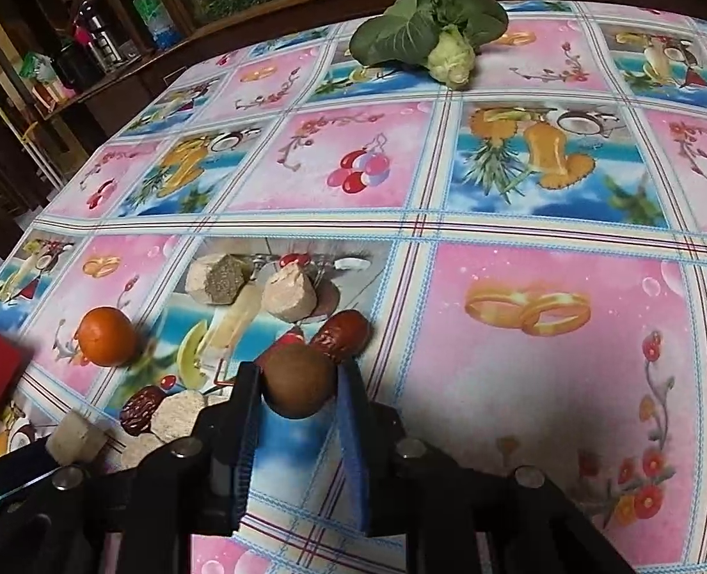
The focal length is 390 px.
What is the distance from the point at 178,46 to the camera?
1.125 metres

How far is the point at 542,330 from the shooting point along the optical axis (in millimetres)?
144

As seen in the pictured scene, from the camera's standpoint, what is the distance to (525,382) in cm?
13.4

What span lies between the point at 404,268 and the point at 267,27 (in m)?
1.254

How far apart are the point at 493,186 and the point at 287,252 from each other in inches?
4.67

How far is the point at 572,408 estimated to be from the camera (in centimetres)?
12.2

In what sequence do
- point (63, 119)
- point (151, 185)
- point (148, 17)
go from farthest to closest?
point (63, 119)
point (148, 17)
point (151, 185)

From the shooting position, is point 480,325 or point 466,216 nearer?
point 480,325

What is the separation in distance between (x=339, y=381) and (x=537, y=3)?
44.0 centimetres

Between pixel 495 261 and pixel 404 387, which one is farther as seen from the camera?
pixel 495 261

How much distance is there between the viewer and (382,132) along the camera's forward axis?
26.2cm

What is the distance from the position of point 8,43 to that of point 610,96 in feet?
7.780

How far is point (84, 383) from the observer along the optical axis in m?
0.189

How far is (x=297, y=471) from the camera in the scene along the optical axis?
0.135m

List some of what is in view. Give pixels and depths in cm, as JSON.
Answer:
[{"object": "patterned tablecloth", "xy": [543, 315], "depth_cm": 14.8}, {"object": "red date", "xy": [343, 335], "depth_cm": 15.2}, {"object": "round brown fruit", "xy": [301, 382], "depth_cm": 11.9}]

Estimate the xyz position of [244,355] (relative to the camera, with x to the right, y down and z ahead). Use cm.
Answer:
(-5.0, 3.2, 17.5)

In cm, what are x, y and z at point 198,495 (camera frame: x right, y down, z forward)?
(-3.0, 4.3, 6.8)

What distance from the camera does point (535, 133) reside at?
0.221 meters
